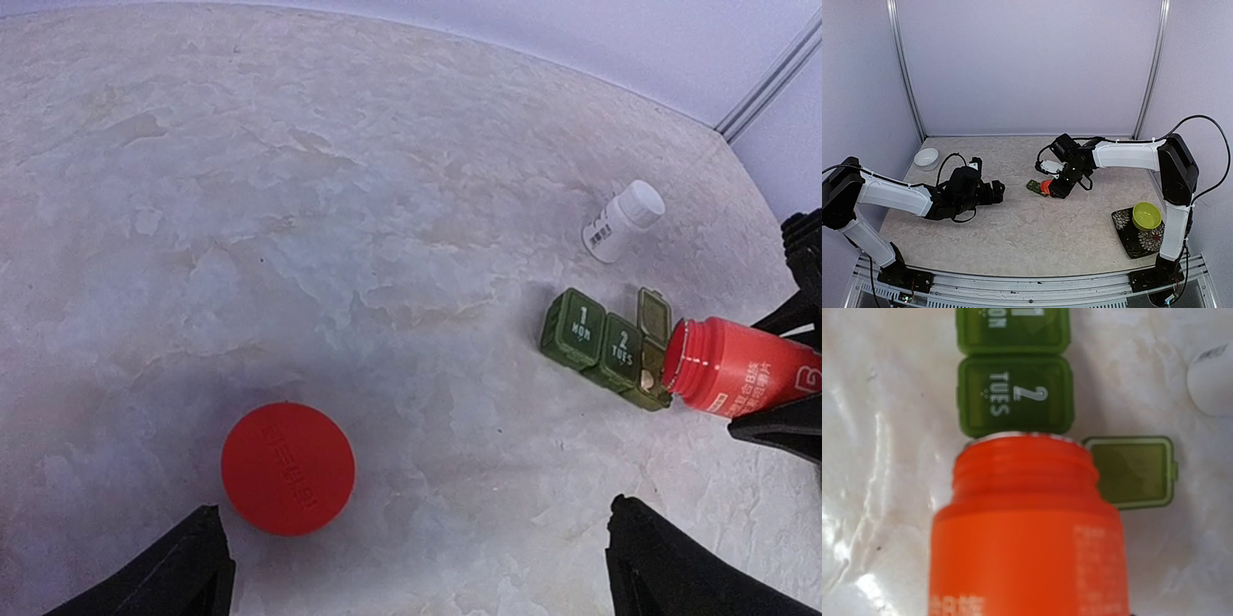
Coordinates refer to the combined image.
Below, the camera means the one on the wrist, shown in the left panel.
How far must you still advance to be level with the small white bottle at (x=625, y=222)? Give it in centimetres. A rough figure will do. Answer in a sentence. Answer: Projected onto the approach axis, the distance from the fingertips to the small white bottle at (x=625, y=222) comes to 20 cm.
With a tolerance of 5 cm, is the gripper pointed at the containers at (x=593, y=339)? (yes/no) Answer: No.
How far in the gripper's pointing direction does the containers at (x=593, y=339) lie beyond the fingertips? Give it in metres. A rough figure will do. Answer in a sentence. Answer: Looking down the gripper's axis, the fingertips are behind the containers at (x=593, y=339) by 0.14 m.
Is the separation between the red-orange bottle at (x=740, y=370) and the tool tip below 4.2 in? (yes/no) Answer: No.
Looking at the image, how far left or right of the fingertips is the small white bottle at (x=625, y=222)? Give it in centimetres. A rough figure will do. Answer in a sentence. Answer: The lateral move that lines the hand up with the small white bottle at (x=625, y=222) is 14 cm to the right.
